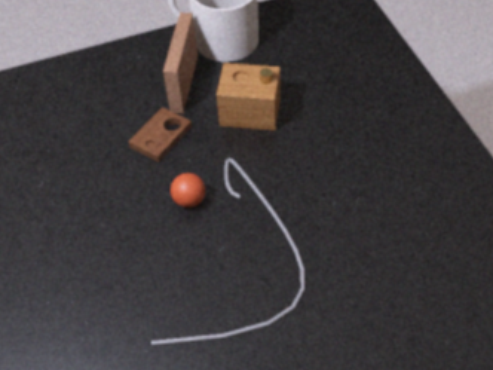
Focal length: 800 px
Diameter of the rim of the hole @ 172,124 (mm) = 23 millimetres
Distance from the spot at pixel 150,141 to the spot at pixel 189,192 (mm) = 118 millimetres
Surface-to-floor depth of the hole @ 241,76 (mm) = 6 millimetres
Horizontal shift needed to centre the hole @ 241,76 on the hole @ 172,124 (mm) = 97 millimetres
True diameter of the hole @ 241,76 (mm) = 22 millimetres
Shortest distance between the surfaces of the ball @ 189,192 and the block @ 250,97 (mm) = 103 millimetres
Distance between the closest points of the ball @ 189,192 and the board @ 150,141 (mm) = 53 millimetres
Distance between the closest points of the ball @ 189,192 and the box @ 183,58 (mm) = 122 millimetres
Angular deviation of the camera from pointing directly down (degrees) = 38°
